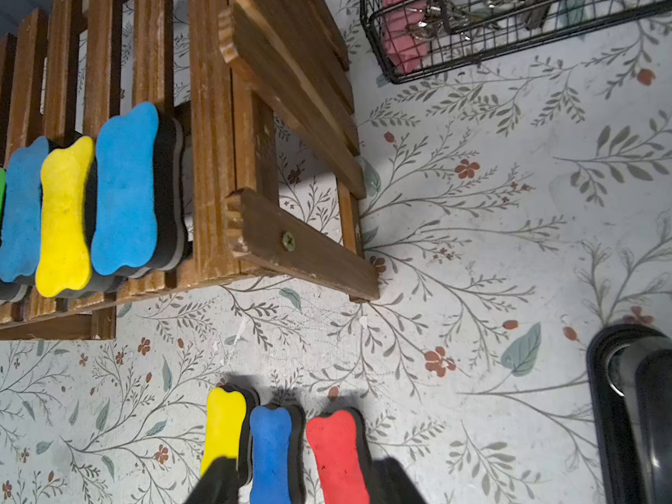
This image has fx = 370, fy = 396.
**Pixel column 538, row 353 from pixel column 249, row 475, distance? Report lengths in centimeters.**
about 22.6 cm

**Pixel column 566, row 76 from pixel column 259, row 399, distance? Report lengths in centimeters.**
about 31.5 cm

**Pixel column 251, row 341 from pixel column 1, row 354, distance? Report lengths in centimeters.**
about 39.4 cm

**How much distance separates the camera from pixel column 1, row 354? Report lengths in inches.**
about 17.7 in

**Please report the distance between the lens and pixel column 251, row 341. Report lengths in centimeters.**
about 31.5 cm

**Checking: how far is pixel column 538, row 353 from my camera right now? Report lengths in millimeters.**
about 239 mm

